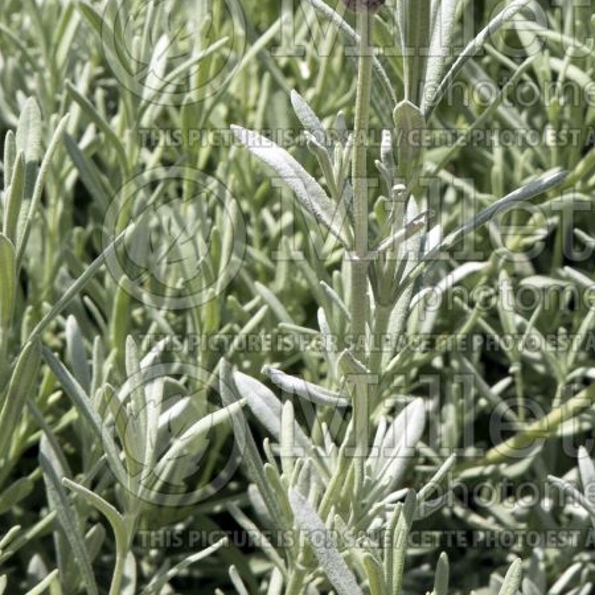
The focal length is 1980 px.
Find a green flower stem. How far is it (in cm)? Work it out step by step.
Location: (361, 232)
Endpoints: (357, 489), (361, 9)
Size in pixels = sqrt((361 - 357)**2 + (489 - 9)**2) = 480 px
True size ~ 8.8 cm
Distance from the camera = focal length * true size / size in pixels = 1980 * 8.8 / 480 = 36.3 cm
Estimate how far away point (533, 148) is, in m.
0.495
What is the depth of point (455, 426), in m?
0.482
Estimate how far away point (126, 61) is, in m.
0.482
